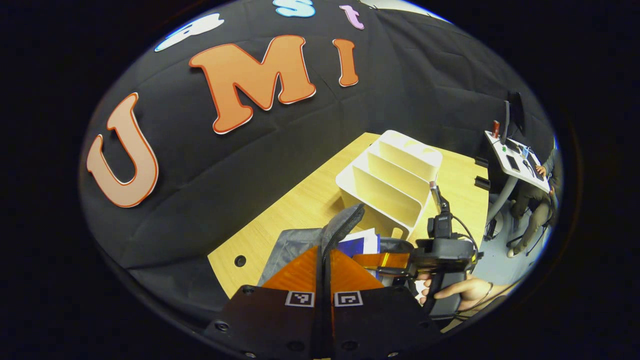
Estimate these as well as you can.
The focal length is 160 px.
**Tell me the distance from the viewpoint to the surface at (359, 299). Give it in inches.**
2.3 inches.

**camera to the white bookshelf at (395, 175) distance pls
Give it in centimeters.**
46.1 centimeters.

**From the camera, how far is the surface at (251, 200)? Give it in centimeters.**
56.4 centimeters.

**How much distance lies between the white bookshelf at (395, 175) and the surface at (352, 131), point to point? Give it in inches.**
18.6 inches.

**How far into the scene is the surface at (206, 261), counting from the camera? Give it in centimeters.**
49.3 centimeters.

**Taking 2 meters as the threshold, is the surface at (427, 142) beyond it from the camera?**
Nope.

